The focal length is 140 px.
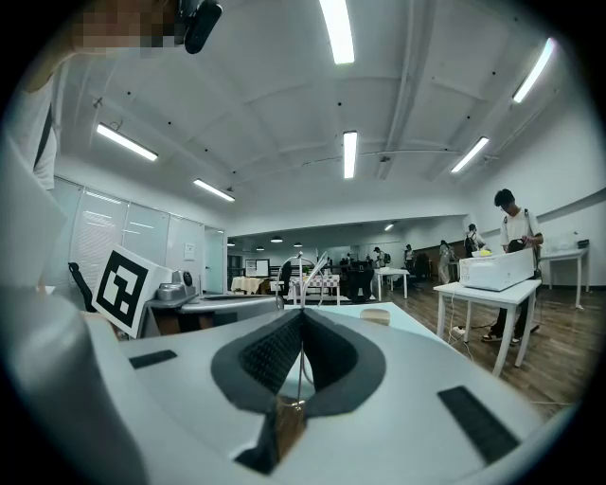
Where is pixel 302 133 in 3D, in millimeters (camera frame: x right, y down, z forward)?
(-11, -2149, 2460)

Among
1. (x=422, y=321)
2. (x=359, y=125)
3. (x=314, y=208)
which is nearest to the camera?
(x=422, y=321)

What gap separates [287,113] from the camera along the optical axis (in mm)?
2005

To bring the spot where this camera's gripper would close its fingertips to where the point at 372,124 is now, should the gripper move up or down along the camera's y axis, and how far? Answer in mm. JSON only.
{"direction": "up", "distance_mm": 2242}

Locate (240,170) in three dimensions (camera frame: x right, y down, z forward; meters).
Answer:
(-1.702, -1.914, 3.456)

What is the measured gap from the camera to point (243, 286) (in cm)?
312.3

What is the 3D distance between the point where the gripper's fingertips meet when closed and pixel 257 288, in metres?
3.419

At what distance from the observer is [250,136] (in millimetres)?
2460

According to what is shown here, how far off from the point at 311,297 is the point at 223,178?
4145mm

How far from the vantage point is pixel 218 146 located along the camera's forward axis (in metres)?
2.542

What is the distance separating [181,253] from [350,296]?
160.42 inches

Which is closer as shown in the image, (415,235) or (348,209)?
(348,209)

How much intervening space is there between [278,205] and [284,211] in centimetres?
30.5

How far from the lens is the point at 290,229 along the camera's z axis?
4.176 m

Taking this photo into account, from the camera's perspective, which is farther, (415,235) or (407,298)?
(415,235)

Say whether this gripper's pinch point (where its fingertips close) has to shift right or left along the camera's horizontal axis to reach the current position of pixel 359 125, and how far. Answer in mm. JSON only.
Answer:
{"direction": "right", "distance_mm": 1069}

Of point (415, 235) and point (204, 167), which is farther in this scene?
point (415, 235)

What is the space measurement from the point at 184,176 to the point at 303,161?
326.0 cm

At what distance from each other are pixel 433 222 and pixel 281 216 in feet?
18.084

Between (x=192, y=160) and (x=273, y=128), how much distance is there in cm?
208.5

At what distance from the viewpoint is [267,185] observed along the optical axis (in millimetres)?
4290

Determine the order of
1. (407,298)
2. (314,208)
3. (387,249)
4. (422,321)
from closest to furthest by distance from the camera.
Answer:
(422,321), (407,298), (314,208), (387,249)

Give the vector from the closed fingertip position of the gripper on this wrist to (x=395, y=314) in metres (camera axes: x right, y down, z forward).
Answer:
(0.568, 0.398, 0.620)

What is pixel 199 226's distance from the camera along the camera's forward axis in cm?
358.4

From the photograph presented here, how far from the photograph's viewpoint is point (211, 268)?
447.9 cm

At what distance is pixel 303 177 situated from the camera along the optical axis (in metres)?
3.955

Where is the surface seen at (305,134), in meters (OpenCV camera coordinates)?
(0.046, -2.143, 2.511)
